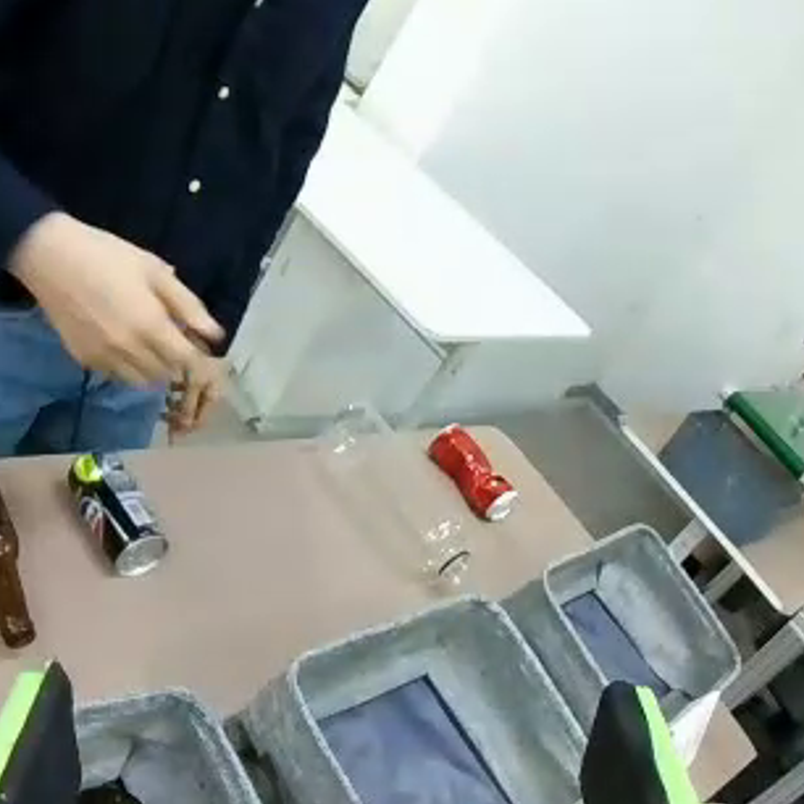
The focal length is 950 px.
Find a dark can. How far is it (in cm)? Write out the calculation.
Position in the image: (109, 500)
Endpoints: (84, 454), (145, 570)
Size in the image = sqrt((145 - 84)**2 + (570 - 454)**2) = 131 px
Physical size ~ 10.4 cm
Distance from the camera = focal length * physical size / size in the image = 950 * 10.4 / 131 = 75.4 cm
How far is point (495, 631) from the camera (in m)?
0.79
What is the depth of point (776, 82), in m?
2.53
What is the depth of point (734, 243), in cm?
283.6
